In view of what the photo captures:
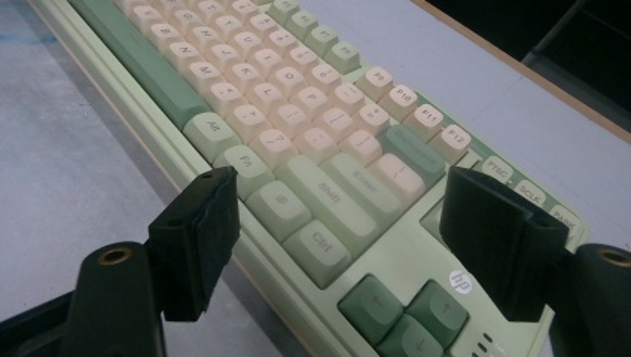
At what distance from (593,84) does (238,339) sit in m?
1.698

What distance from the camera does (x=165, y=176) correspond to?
15.2cm

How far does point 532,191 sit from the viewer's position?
0.532 feet

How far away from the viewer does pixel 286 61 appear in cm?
19.0

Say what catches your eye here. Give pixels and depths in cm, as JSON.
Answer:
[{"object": "keyboard", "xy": [298, 112], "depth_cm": 16.4}]

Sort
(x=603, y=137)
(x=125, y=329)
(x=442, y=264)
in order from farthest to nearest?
(x=603, y=137), (x=442, y=264), (x=125, y=329)

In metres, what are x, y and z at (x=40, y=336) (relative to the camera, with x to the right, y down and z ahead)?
(-0.049, 0.028, 0.058)

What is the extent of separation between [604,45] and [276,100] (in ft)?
5.263

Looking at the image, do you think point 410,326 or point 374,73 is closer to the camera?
point 410,326

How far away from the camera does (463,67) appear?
0.328 meters

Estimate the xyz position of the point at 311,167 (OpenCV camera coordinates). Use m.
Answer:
(-0.001, -0.005, 0.144)

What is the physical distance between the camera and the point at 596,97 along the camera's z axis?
4.273 feet

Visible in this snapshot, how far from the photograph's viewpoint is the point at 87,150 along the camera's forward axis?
0.151 meters

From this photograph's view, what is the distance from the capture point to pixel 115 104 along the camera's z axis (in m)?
0.162

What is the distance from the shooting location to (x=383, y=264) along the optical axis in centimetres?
13.1

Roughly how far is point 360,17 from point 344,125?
224 mm

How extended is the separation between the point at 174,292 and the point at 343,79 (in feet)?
0.530

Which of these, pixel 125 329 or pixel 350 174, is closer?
pixel 125 329
